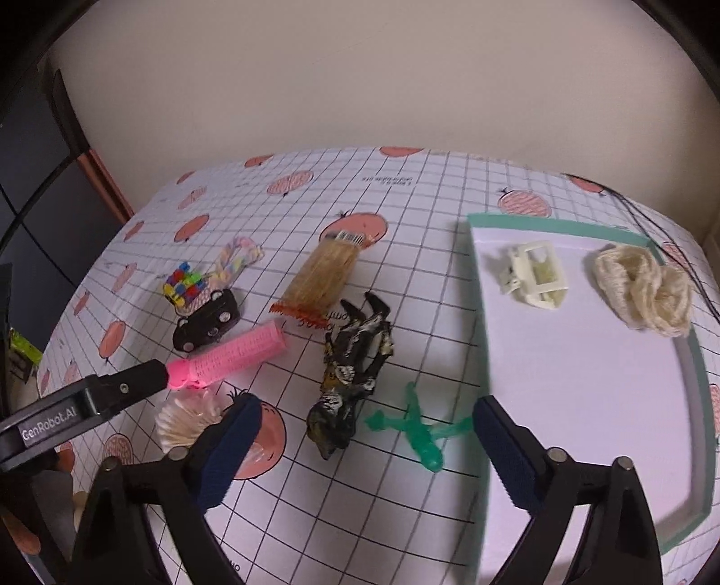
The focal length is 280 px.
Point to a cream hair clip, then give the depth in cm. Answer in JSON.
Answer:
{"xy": [536, 275], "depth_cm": 17.6}

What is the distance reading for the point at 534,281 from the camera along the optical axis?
0.573ft

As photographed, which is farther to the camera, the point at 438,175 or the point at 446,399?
the point at 438,175

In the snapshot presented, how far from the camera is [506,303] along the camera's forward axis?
195 millimetres

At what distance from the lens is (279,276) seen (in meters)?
0.259

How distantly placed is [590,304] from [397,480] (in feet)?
0.678

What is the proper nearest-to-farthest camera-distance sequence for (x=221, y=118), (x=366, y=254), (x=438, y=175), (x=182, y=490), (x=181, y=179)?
(x=182, y=490) < (x=366, y=254) < (x=438, y=175) < (x=221, y=118) < (x=181, y=179)

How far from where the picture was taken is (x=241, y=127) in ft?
1.473

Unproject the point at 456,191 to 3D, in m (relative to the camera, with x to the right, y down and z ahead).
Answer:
(0.107, -0.148, 0.290)

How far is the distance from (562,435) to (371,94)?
489mm

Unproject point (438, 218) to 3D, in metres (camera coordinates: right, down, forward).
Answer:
(0.077, -0.102, 0.267)

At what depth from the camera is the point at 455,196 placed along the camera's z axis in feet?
0.935

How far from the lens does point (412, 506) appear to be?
136 mm

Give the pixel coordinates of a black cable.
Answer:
(630,207)

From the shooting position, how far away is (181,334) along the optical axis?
0.693ft

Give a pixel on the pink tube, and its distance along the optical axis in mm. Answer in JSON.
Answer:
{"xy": [234, 356], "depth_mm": 189}

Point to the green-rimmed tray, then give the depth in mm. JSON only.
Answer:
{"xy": [540, 223], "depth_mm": 208}

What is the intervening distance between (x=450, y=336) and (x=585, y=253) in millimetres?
176

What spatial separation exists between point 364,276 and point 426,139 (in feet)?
0.944

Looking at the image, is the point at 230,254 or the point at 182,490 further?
the point at 230,254

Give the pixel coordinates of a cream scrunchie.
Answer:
(644,288)

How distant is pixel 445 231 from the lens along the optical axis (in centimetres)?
25.4
